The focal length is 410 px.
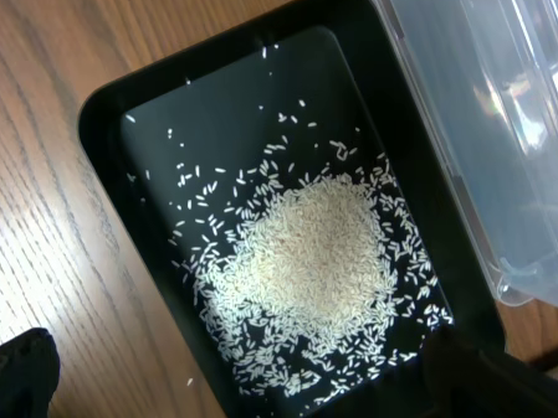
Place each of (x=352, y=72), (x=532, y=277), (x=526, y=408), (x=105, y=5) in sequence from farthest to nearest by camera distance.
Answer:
(x=532, y=277) > (x=352, y=72) > (x=105, y=5) > (x=526, y=408)

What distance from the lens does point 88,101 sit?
0.695ft

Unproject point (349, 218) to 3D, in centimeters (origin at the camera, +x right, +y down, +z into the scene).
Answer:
(4.8, 0.7, 28.5)

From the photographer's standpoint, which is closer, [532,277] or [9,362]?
[9,362]

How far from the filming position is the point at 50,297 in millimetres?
247

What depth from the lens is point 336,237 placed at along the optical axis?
0.931 feet

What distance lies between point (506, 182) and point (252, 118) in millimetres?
191

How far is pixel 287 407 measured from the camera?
288 mm

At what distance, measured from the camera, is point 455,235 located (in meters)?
0.282

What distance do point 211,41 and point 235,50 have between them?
2.0 centimetres

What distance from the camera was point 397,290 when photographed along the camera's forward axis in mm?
300

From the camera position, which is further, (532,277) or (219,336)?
(532,277)

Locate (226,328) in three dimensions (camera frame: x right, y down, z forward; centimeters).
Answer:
(-3.6, 8.1, 27.2)

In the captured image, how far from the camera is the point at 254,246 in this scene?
27.0cm

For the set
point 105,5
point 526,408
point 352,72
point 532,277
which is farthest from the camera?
point 532,277

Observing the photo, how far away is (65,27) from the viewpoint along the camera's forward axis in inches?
9.15

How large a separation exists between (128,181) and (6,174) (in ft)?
0.246

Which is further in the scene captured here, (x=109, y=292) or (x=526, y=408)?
(x=109, y=292)

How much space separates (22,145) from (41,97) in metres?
0.032

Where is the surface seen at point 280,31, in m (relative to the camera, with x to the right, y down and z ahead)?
(0.000, -0.113, 0.257)

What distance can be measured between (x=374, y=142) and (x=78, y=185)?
199 mm

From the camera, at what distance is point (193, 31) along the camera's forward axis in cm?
24.9

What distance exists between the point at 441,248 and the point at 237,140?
162 mm
